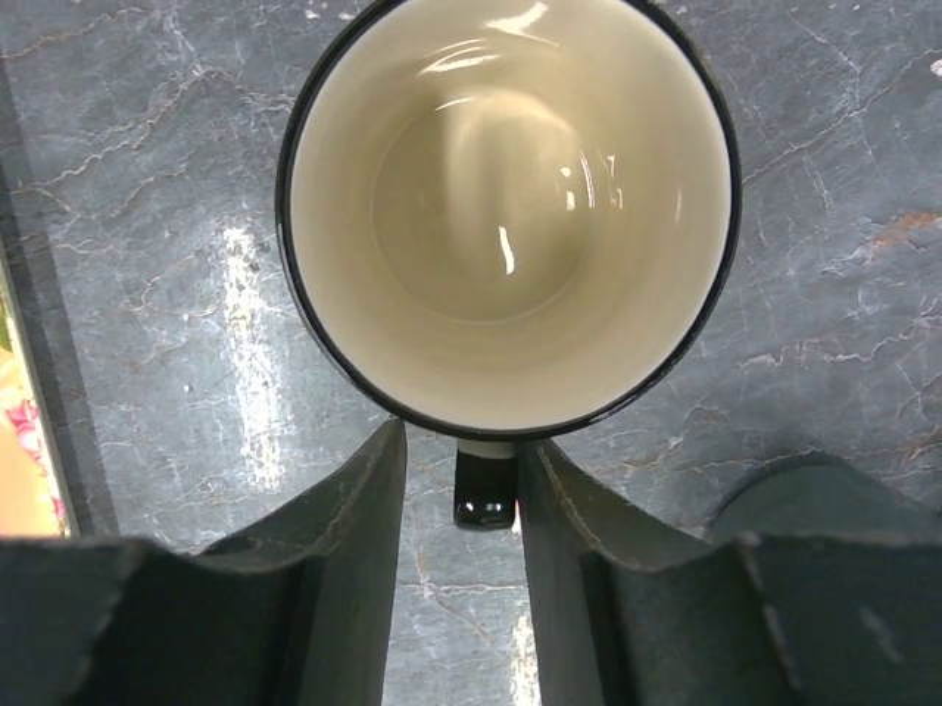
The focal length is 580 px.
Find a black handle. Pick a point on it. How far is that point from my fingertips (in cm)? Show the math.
Where the fingertips would meet: at (460, 434), depth ≈ 14.9 cm
Black handle: at (486, 481), depth ≈ 13.6 cm
Forward = object depth − fingertip depth = 13.6 − 14.9 = -1.3 cm
Right of the fingertips ≈ 0.6 cm
Down from the fingertips ≈ 0.9 cm
Straight-line distance = √(forward² + right² + down²) = √((-1.3)² + 0.6² + 0.9²) = 1.7 cm
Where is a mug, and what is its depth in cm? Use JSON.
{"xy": [508, 190], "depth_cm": 16.8}
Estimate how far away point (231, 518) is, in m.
0.21
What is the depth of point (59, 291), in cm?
19.1
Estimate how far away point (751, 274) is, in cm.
20.0
